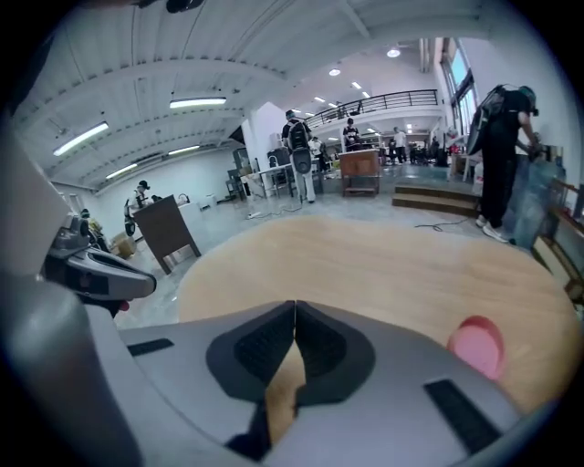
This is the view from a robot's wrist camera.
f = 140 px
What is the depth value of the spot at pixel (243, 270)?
0.308 metres
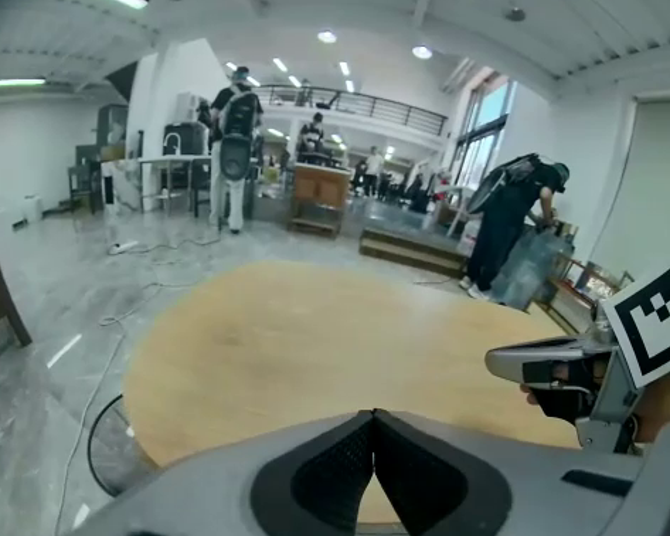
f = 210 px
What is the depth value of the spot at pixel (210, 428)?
0.160 metres
